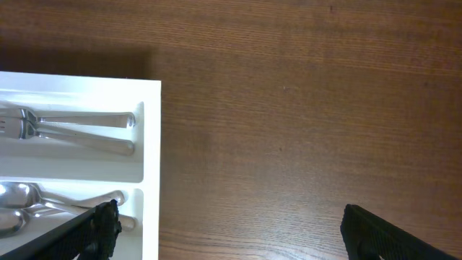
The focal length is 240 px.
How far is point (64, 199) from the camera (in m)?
0.311
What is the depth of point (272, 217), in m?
0.318
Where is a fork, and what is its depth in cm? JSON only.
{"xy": [16, 128], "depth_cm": 29.6}
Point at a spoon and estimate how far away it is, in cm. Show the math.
Location: (13, 219)
Opposite edges: (13, 209), (13, 232)
Span in the image = 232 - 209 = 23 px
Physical span ≈ 3.1 cm
Depth = focal length · physical span / span in the image = 240 · 3.1 / 23 = 32.3 cm
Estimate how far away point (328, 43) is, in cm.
29.7
